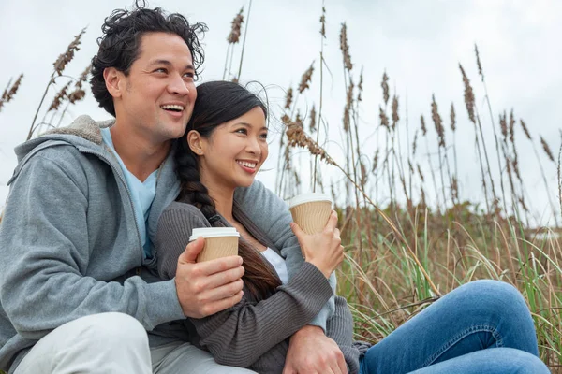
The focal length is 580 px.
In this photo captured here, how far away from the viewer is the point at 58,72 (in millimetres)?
2787

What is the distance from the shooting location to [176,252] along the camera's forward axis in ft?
5.30

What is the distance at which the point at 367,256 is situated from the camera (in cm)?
347

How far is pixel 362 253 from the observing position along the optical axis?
351cm

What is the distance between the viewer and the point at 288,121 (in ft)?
7.82

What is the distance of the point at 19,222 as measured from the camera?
1554 mm

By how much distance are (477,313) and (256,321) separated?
2.30 ft

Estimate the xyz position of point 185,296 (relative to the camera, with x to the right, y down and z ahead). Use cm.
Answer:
(-24, 28, 147)

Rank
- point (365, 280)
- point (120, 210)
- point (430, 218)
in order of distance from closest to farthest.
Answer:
point (120, 210) < point (365, 280) < point (430, 218)

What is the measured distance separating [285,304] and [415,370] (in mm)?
442

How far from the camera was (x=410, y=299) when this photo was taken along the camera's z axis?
9.96 ft

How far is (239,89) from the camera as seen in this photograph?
1988mm

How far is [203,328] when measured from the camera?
1574 mm

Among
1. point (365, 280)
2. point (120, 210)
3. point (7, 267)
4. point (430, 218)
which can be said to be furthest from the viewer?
point (430, 218)

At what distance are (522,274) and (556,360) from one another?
397mm

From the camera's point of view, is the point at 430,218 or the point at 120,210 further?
the point at 430,218

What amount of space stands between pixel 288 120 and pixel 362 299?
1.12 m

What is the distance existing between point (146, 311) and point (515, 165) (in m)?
3.02

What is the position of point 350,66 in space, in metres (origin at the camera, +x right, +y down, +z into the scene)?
(0.38, -0.65, 3.13)

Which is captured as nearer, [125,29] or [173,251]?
[173,251]

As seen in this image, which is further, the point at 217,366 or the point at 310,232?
the point at 310,232

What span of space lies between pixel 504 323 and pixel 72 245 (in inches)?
50.8

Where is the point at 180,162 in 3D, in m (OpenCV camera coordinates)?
(-0.35, -0.09, 1.98)
